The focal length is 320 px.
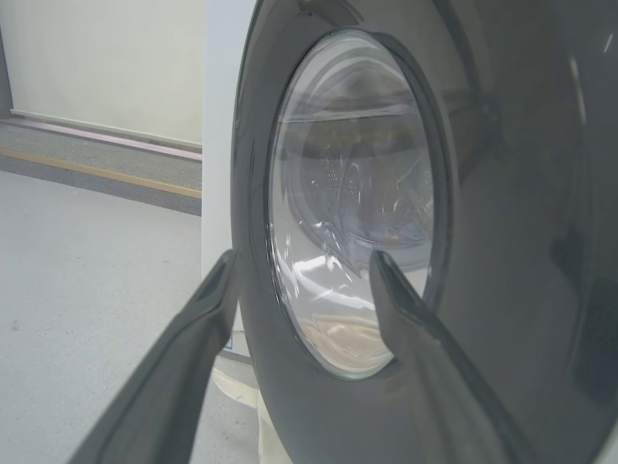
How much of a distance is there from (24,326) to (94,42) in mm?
1202

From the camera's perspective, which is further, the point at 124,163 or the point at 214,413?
the point at 124,163

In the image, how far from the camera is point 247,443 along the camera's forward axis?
0.558 meters

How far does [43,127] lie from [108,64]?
54.7 centimetres

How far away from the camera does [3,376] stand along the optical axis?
0.606m

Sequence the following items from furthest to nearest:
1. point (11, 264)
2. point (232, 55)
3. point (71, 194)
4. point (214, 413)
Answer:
point (71, 194) > point (11, 264) > point (214, 413) > point (232, 55)

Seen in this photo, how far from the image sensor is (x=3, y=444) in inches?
19.85

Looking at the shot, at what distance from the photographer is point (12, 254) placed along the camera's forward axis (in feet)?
3.059

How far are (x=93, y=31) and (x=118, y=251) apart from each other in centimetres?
98.4

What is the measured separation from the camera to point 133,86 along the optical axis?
1364mm

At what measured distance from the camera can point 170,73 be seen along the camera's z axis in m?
1.304

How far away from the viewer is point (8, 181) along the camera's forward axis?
1.364m

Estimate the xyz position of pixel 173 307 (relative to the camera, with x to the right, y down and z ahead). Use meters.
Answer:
(-0.355, 0.198, 0.836)

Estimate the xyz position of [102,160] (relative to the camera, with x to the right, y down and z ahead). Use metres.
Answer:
(-0.941, -0.323, 1.430)

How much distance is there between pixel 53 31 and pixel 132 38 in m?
0.396

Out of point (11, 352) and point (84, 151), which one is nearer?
point (11, 352)

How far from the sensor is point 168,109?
1.382 m

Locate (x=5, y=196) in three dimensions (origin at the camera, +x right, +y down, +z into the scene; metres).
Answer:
(-1.211, -0.140, 1.237)

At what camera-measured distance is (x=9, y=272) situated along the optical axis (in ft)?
2.844

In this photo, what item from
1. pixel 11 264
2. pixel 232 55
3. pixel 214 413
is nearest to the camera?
pixel 232 55

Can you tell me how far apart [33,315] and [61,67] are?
4.027ft

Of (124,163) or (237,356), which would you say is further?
(124,163)

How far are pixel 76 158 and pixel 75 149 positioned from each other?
0.091m
